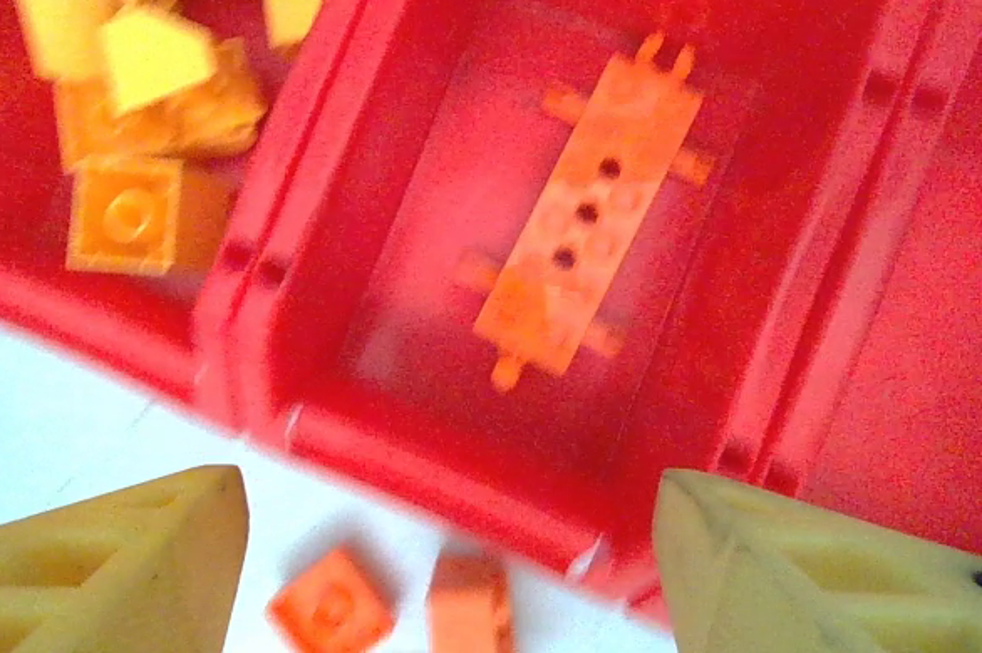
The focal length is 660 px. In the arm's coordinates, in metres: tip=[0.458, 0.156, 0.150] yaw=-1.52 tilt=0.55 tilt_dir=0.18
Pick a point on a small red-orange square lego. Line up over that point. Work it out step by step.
Small red-orange square lego: pixel (329, 611)
Going straight down, the gripper lands at: (479, 394)
Gap right in the picture ≈ -0.050 m
Gap up in the picture ≈ -0.073 m
Picture right, in the arm's axes = (cos(yaw), sin(yaw)) = (cos(-1.52), sin(-1.52)) = (0.051, -0.999)
Picture up, in the arm's axes = (-sin(yaw), cos(yaw)) = (0.999, 0.051)
Move = gap right × picture right + gap up × picture up = -0.050 × (0.051, -0.999) + (-0.073) × (0.999, 0.051) = (-0.075, 0.046) m
New position = tip + move = (0.458, 0.156) + (-0.075, 0.046) = (0.383, 0.202) m
Distance to move = √((-0.075)² + 0.046²) = 0.088 m
Lined up already (within 0.02 m)? 0.088 ≥ 0.02, so no
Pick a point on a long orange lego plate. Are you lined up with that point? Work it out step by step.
Long orange lego plate: pixel (619, 154)
Going straight down, the gripper lands at: (479, 394)
Gap right in the picture ≈ 0.044 m
Gap up in the picture ≈ 0.076 m
Picture right, in the arm's axes = (cos(yaw), sin(yaw)) = (cos(-1.52), sin(-1.52)) = (0.051, -0.999)
Picture up, in the arm's axes = (-sin(yaw), cos(yaw)) = (0.999, 0.051)
Move = gap right × picture right + gap up × picture up = 0.044 × (0.051, -0.999) + 0.076 × (0.999, 0.051) = (0.078, -0.040) m
New position = tip + move = (0.458, 0.156) + (0.078, -0.040) = (0.536, 0.116) m
Distance to move = √(0.078² + (-0.040)²) = 0.088 m
Lined up (within 0.02 m)? 0.088 ≥ 0.02, so no
